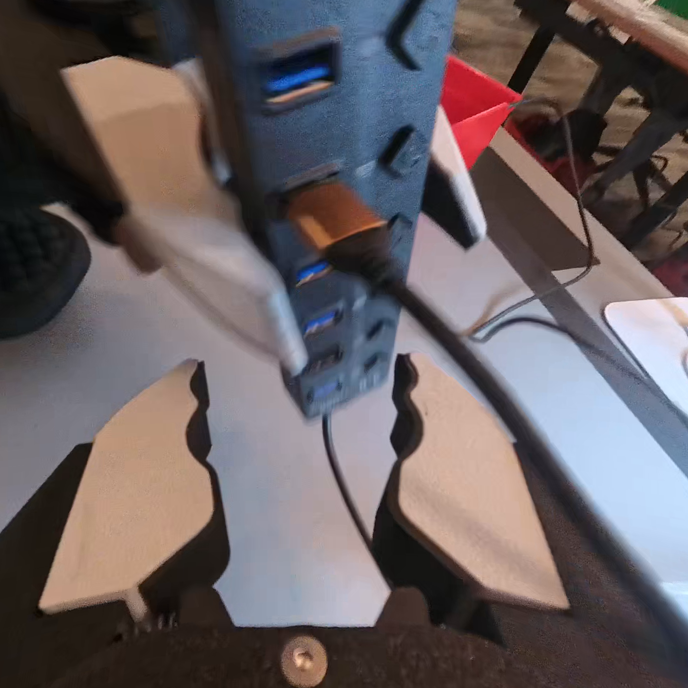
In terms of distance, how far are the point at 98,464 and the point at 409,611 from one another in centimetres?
6.7

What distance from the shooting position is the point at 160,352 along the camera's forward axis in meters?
0.274

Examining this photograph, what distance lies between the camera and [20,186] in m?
0.195

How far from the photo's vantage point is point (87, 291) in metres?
0.288

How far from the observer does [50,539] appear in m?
0.060

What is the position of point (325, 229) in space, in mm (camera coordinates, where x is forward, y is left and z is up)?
(80, 5, 22)

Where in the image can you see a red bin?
(477, 105)

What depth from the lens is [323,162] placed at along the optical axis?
8.5 cm

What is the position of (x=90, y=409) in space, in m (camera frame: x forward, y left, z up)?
(0.233, 0.166, -0.043)

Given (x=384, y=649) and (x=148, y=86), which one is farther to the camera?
(x=148, y=86)

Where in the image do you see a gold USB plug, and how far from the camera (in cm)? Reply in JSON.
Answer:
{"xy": [335, 216], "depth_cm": 8.3}

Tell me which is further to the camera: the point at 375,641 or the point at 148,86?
the point at 148,86

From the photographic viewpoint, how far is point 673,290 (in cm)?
155.9

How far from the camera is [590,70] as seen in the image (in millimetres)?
3976

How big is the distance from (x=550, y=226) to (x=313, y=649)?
587 millimetres

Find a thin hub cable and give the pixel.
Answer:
[340, 479]

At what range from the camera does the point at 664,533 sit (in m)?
0.304

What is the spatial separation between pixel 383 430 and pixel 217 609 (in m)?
0.242

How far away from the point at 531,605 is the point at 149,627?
0.061m
